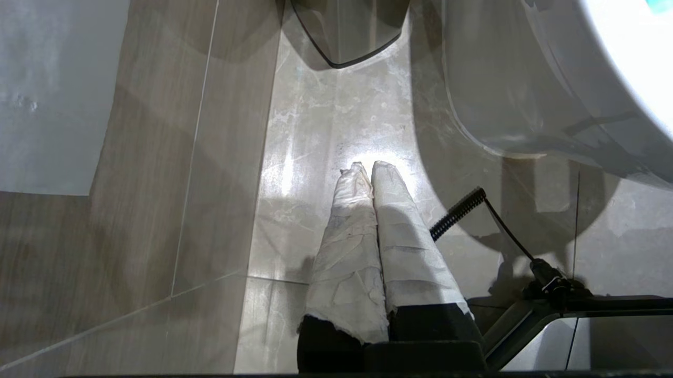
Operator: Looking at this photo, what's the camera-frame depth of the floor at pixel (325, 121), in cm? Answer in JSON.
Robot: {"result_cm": 70.0}
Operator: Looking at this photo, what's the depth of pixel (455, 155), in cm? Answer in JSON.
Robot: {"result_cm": 69.8}
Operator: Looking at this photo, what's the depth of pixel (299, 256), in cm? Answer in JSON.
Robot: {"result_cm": 66.5}
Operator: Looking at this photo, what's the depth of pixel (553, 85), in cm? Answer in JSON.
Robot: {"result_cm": 36.5}
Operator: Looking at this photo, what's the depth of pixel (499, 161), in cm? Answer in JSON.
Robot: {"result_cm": 70.0}
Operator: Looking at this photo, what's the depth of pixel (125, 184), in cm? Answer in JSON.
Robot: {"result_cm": 29.1}
